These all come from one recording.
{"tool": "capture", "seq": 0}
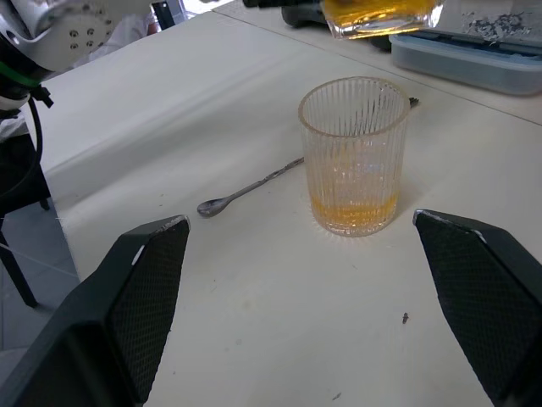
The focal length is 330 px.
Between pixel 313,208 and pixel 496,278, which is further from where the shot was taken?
Looks like pixel 313,208.
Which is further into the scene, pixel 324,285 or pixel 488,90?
Pixel 488,90 is the farther one.
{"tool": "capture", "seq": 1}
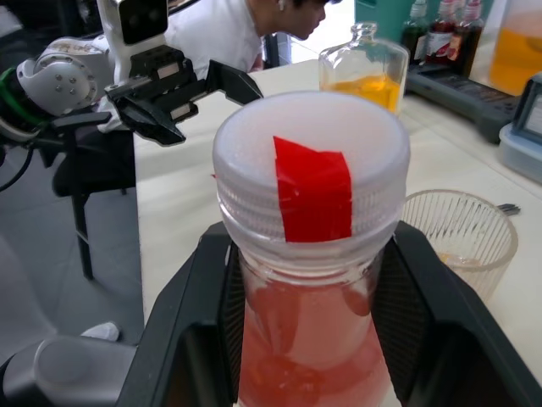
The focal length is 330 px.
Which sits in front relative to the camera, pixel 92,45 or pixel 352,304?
Pixel 352,304 is the nearer one.
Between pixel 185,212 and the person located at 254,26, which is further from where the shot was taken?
The person located at 254,26 is further away.
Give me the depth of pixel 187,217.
The camera is 359 millimetres from pixel 187,217.
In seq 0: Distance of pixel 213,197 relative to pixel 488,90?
About 303 millimetres apart.
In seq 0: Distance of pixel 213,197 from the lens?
About 303 millimetres from the camera.
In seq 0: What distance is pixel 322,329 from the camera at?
Maybe 206 millimetres.
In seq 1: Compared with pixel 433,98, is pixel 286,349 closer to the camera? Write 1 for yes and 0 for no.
1
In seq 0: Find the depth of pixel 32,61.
Roughly 257 millimetres from the viewpoint.
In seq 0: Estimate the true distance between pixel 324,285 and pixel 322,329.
roughly 31 millimetres
